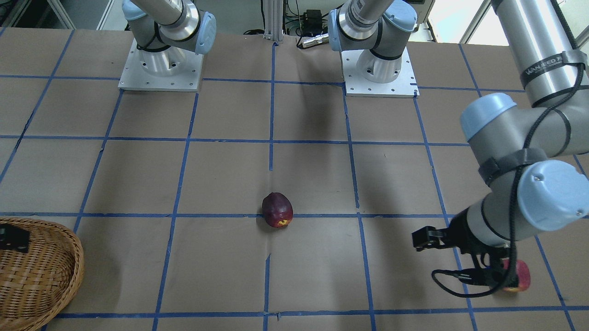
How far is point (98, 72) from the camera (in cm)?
108.0
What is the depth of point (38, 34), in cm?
115.4
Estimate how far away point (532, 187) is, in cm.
37.5
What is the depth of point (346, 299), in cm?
75.6
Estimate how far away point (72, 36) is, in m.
1.155
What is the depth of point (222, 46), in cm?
116.3
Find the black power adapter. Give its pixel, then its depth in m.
(312, 21), 2.232 m
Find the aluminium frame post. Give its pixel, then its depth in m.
(273, 8), 1.086 m
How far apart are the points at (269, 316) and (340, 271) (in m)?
0.198
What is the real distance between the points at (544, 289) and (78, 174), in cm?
125.1
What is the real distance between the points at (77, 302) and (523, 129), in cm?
91.7
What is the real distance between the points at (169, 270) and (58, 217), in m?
0.333
